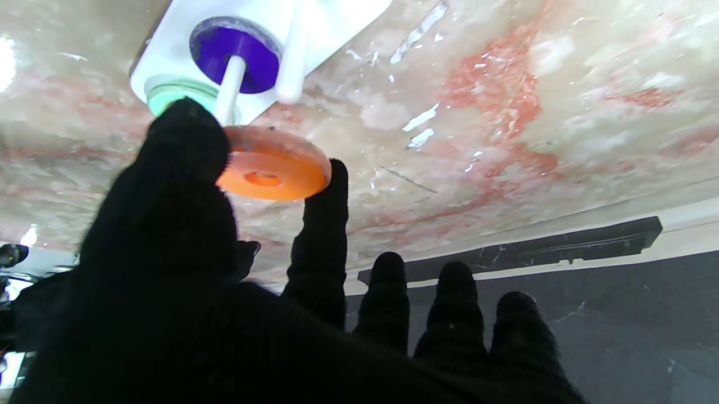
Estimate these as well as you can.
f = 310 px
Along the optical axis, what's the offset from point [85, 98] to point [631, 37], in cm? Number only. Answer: -4.2
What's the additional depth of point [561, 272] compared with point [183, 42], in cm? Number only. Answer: 26.0
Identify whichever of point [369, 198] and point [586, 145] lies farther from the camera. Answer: point [369, 198]
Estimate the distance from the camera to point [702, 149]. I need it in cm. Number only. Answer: 32.6
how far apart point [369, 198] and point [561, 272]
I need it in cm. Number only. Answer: 31.7
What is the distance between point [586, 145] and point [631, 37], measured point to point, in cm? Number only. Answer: 13.7
